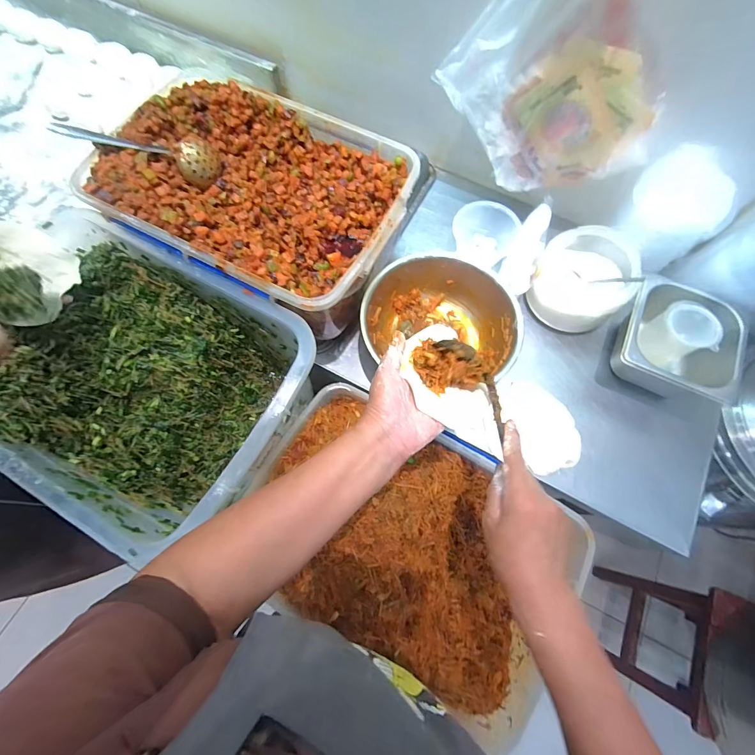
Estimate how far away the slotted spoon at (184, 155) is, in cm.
52.0
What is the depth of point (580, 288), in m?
0.56
